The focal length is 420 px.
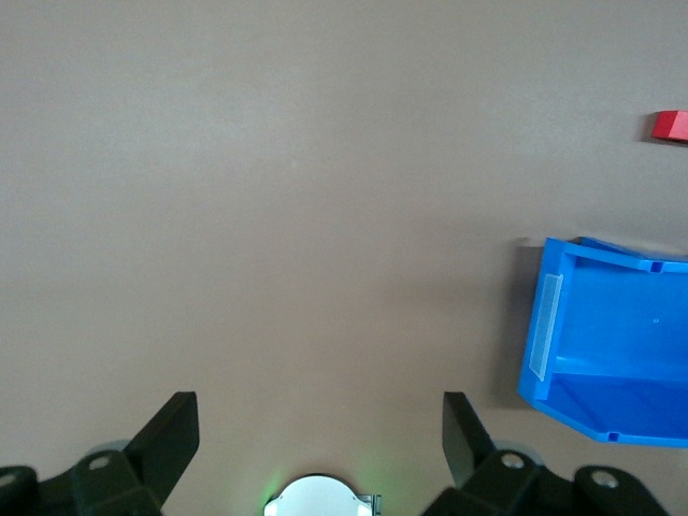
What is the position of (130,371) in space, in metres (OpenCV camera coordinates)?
(-0.353, 0.177, 0.674)

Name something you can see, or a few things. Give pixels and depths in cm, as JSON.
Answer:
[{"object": "red cube", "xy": [671, 125], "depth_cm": 55.0}]

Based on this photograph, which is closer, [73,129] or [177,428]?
[177,428]

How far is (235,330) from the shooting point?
653mm

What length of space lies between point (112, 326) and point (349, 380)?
1.273 feet

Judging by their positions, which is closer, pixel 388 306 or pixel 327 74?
pixel 327 74

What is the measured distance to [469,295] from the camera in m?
0.630

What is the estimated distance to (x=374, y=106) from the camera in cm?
58.5

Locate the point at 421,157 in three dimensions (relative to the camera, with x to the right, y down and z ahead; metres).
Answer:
(0.107, -0.151, 0.597)

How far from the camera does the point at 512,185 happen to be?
59.9 centimetres

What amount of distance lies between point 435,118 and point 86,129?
0.502 m

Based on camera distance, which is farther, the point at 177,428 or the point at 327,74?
the point at 327,74

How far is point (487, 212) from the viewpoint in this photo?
0.607 metres

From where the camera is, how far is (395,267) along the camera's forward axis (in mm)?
626

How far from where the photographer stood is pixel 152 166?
0.605 meters

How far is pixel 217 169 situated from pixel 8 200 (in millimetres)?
326

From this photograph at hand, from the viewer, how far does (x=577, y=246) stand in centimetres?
52.8

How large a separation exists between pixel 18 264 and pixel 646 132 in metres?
0.952
